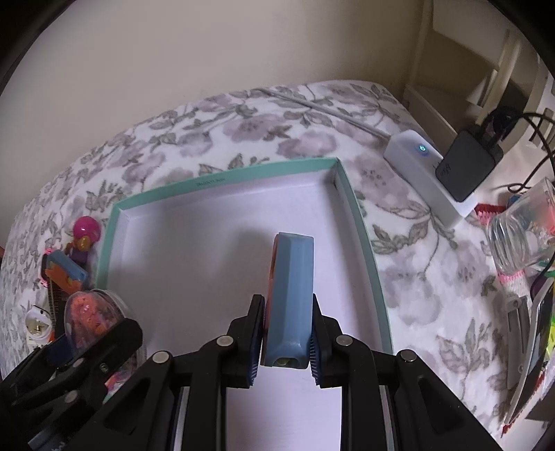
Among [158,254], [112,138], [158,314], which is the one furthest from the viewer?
[112,138]

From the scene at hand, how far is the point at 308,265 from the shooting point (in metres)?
0.097

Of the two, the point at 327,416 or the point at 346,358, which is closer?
the point at 346,358

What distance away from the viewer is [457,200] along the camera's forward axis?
14.9 cm

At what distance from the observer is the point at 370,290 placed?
14.0 centimetres

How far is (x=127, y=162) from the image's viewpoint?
243 millimetres

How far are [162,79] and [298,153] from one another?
0.304 m

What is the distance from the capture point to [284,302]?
87 millimetres

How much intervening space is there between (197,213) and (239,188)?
1.83 inches

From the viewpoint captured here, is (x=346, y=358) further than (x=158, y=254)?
No

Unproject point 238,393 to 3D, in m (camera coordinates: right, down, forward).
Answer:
(-0.032, 0.109, 0.127)

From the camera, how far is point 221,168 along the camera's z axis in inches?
8.46

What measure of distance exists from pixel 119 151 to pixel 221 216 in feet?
0.885

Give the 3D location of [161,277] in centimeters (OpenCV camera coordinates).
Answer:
(-10.7, 2.9, 16.7)

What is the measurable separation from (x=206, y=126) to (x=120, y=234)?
18.3 cm

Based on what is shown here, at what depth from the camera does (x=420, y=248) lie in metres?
0.164

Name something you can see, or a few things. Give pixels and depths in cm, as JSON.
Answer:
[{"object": "blue-and-orange toy block", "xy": [290, 295], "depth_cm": 8.9}]

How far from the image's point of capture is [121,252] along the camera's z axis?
17.8cm
